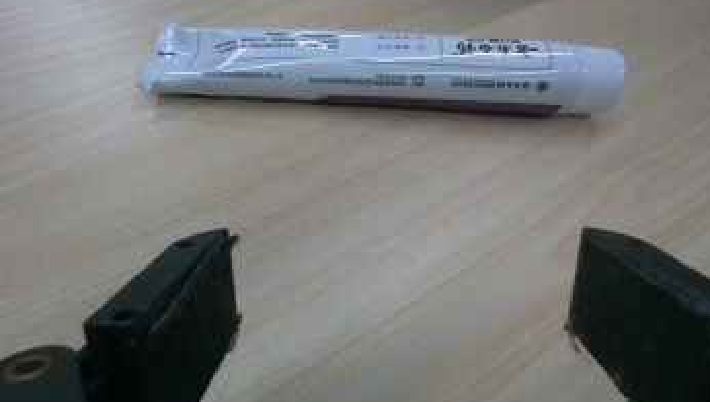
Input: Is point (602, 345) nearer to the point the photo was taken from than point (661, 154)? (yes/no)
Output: yes
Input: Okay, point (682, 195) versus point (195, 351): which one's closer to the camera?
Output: point (195, 351)
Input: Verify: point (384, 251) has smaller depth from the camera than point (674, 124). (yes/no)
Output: yes
